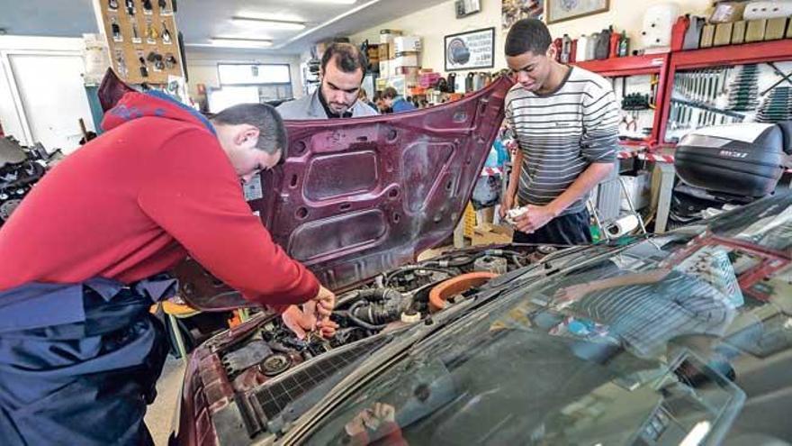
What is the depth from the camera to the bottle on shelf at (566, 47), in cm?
442.6
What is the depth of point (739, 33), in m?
3.068
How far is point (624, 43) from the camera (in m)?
3.961
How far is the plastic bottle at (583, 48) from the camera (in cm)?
423.4
